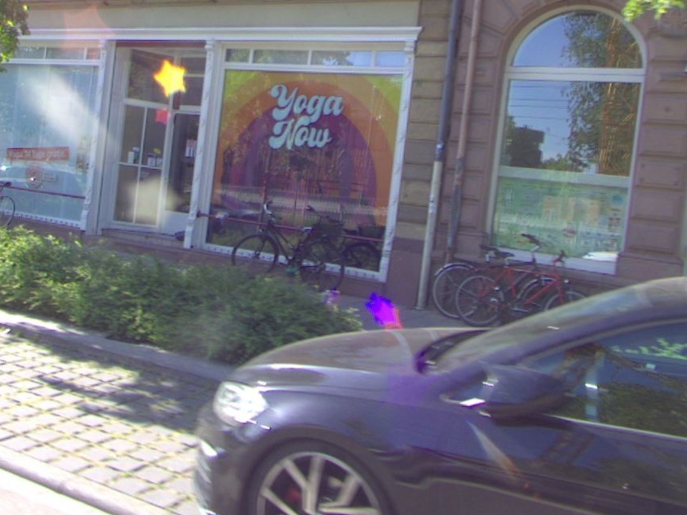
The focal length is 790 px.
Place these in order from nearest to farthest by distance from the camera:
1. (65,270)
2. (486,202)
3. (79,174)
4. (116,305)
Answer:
1. (116,305)
2. (65,270)
3. (486,202)
4. (79,174)

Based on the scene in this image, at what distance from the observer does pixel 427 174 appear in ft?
36.4

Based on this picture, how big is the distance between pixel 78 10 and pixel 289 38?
4.53m

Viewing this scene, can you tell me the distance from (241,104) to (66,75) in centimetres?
416

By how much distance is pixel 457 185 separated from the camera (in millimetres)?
10768

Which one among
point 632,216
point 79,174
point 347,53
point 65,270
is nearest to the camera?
point 65,270

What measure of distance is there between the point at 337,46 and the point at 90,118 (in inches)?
202

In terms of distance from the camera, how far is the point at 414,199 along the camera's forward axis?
11178 millimetres

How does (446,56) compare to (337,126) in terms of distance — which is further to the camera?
(337,126)

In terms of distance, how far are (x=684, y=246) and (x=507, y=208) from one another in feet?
7.10

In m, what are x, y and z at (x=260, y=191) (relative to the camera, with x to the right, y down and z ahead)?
(-1.33, -1.02, 12.59)

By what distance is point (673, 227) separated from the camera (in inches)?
389

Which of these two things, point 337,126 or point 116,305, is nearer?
point 116,305

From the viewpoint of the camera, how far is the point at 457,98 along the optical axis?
10.9 meters

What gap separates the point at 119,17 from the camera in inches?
528

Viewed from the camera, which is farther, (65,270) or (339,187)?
(339,187)

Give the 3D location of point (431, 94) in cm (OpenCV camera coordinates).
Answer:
(120, -219, 1108)

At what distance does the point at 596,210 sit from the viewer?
34.9ft

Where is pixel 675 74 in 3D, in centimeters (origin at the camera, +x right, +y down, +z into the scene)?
(387, -210, 980)

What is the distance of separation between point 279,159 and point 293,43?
1.75m

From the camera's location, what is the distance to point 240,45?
12594 mm

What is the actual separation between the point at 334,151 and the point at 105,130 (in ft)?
15.0

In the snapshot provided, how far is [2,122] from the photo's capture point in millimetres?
15120
